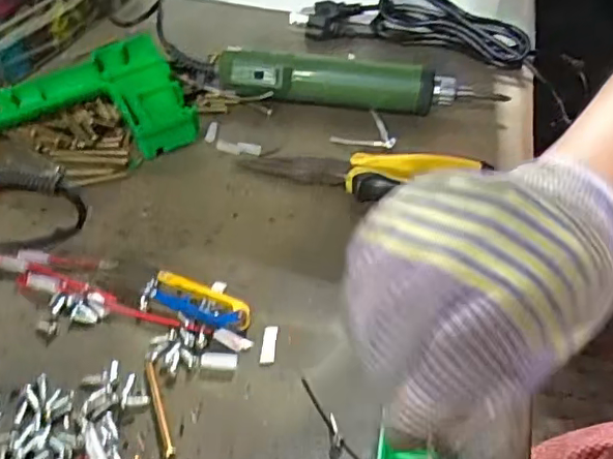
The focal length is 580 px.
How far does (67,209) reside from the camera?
0.405 m

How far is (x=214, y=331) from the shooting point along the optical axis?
12.73 inches

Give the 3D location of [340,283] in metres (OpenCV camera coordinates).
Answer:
(0.021, 0.034, 0.353)

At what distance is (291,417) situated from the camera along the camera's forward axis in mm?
283

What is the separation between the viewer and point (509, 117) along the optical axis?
50.6 centimetres

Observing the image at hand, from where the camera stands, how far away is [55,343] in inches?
12.53

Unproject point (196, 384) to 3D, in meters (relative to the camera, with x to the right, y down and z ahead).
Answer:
(-0.057, 0.081, 0.301)

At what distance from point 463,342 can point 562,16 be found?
911mm

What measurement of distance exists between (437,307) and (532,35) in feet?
1.726

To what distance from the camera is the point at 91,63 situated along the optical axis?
1.584ft

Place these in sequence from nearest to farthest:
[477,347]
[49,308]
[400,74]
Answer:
[477,347] → [49,308] → [400,74]

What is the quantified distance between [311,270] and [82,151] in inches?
8.21

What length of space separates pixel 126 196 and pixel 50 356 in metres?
0.138

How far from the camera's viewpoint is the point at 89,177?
43.2 cm

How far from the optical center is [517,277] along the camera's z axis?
170 mm

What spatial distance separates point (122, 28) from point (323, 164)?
0.305m

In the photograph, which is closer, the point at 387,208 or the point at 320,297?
the point at 387,208

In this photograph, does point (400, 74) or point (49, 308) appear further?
point (400, 74)

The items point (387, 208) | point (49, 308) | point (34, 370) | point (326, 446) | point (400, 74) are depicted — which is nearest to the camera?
point (387, 208)

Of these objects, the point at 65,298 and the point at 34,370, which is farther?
the point at 65,298

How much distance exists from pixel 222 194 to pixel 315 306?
124 millimetres

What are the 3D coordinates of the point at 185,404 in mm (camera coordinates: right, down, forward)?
(-61, 89, 292)

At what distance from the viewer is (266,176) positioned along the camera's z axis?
1.431ft
